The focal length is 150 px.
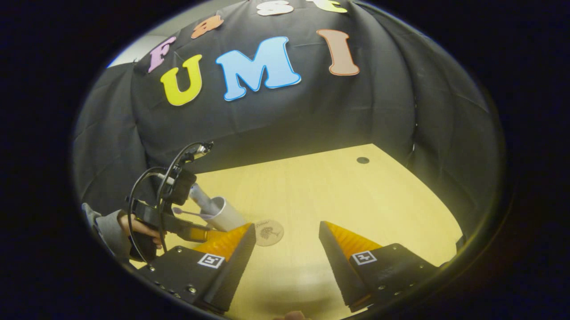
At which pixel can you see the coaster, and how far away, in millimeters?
(268, 231), 307 millimeters

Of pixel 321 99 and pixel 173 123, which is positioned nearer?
pixel 321 99

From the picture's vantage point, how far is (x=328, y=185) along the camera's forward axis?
42.9cm

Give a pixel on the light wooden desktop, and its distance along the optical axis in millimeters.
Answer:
(338, 190), 394 millimeters

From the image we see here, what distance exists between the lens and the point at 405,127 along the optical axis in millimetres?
508

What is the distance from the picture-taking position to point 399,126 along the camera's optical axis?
514 mm

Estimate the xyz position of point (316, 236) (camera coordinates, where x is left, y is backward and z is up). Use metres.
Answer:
(-0.068, -0.274, -0.184)

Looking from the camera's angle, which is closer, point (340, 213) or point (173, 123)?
point (340, 213)

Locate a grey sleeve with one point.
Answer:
(105,226)

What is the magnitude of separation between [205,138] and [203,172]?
0.242 meters

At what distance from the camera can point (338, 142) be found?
0.619 metres

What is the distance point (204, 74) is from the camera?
0.506 meters

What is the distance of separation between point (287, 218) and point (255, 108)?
20.26 inches

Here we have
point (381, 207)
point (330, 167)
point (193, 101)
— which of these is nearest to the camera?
point (381, 207)

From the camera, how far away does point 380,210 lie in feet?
0.941

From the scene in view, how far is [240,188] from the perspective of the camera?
502 mm

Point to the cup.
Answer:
(226,214)

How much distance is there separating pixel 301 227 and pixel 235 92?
65.0 cm

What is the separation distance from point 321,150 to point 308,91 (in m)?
0.311

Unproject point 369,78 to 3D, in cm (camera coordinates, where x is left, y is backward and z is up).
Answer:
(-36.0, -43.0, 41.7)

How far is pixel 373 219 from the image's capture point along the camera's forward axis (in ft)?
0.884
